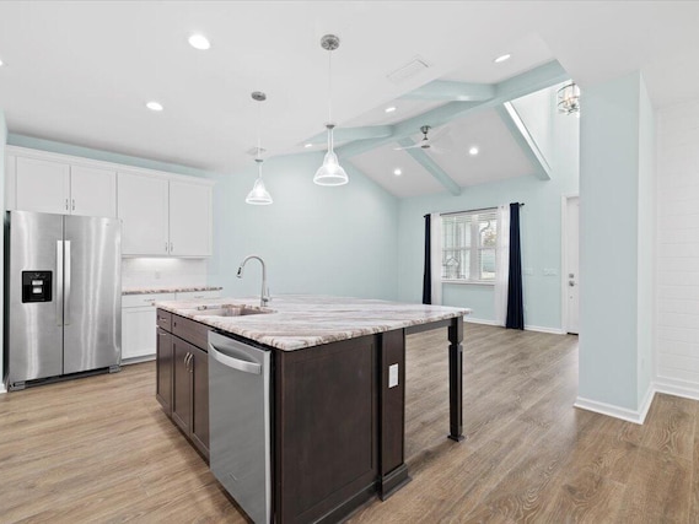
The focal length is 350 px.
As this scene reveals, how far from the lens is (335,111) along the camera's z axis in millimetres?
3428

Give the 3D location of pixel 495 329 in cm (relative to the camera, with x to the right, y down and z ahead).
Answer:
(271, 126, 663)

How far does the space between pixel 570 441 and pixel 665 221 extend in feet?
7.90

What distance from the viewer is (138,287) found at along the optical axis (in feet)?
15.1

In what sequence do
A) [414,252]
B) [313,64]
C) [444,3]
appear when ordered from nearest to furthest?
[444,3], [313,64], [414,252]

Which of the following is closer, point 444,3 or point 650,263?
point 444,3

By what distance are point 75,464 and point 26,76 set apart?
2.87m

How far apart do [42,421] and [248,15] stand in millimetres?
3292

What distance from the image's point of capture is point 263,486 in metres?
1.50

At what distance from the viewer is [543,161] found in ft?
20.3

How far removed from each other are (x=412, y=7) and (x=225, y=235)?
4429 mm

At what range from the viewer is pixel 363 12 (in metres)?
2.06

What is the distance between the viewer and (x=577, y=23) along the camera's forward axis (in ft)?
7.12

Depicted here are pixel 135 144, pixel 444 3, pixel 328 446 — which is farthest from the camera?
pixel 135 144

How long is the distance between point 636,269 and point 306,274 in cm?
521

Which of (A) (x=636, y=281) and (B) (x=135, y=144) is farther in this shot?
(B) (x=135, y=144)

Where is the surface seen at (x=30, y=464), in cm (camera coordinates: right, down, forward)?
(-195, 124, 212)

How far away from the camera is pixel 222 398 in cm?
178

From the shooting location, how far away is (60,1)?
6.36ft

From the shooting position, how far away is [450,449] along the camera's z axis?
2324 millimetres

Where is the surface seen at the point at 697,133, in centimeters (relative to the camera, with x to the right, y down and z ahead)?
(313, -116, 325)

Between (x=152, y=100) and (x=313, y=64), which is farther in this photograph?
(x=152, y=100)

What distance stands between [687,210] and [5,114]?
21.3 feet
